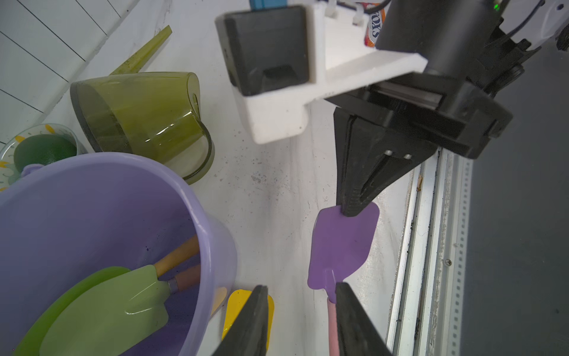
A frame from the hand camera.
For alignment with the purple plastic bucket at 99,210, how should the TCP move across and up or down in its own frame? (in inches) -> left by 8.9 inches / down by 1.9 inches
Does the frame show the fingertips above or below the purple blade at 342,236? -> below
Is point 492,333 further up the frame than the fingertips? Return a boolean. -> false
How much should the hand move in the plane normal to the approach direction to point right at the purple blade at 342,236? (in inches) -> right by 1.8 inches / down by 1.7 inches
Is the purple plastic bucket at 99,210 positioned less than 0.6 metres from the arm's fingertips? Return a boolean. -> true
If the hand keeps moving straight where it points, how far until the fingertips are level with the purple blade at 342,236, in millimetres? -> 84 millimetres
